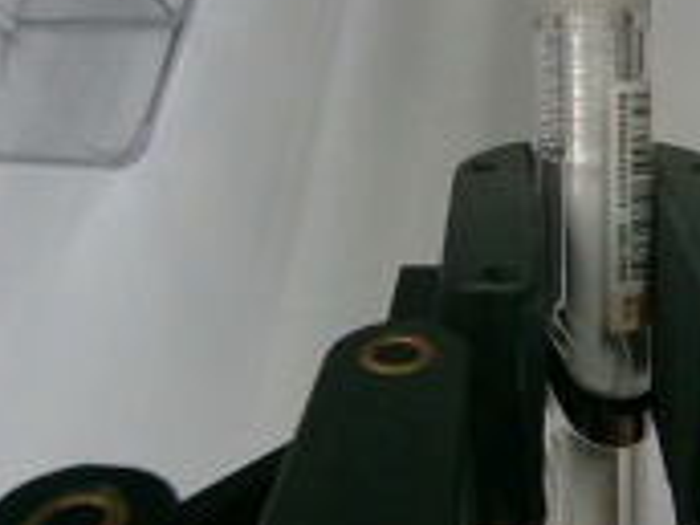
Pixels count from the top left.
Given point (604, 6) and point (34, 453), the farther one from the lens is point (34, 453).
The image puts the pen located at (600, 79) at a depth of 84 millimeters.
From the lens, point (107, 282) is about 236 millimeters away.
